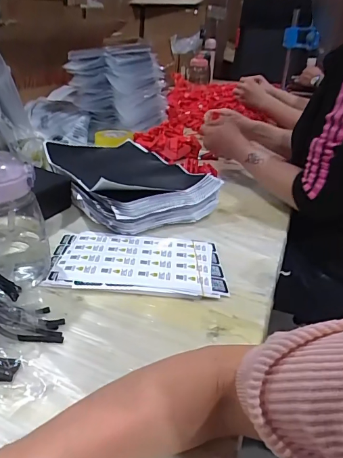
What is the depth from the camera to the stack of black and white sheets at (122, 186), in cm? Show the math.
Opposite edges: (71, 186), (222, 184)
Physical span across the line of sight ≈ 31.5 cm
Span in pixels = sqrt((222 - 71)^2 + (186 - 184)^2) = 151 px
Focal length ≈ 390 px
Depth = focal length * physical span / span in pixels = 390 * 31.5 / 151 = 81.4 cm
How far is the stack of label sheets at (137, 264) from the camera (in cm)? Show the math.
Opposite edges: (51, 258), (223, 271)
Physical span across the line of sight ≈ 26.2 cm
Span in pixels = sqrt((223 - 51)^2 + (271 - 258)^2) = 172 px
Depth = focal length * physical span / span in pixels = 390 * 26.2 / 172 = 59.4 cm
